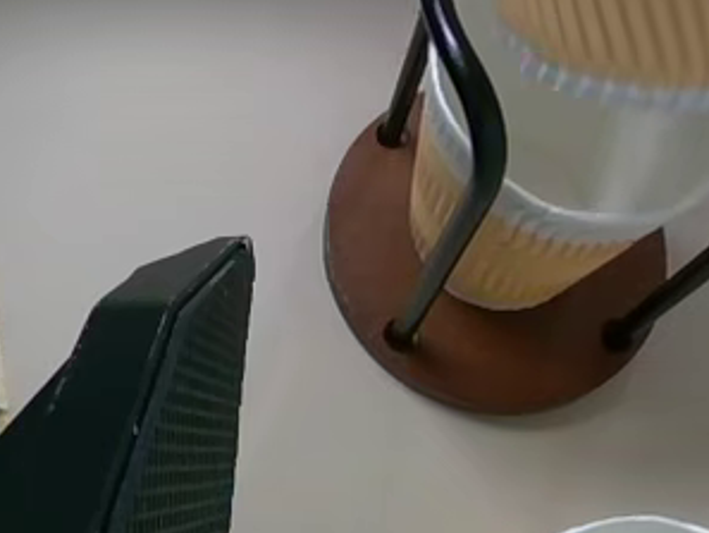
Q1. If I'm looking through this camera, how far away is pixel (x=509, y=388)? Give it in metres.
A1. About 0.271 metres from the camera.

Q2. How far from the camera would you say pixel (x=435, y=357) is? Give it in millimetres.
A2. It's roughly 270 millimetres from the lens.

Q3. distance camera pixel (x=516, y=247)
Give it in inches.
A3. About 8.7 inches.

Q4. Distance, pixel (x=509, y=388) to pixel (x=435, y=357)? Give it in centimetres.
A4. 2.3 centimetres or so.

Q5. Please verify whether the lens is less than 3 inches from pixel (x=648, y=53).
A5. No.

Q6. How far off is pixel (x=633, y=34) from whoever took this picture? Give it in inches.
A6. 5.9 inches.

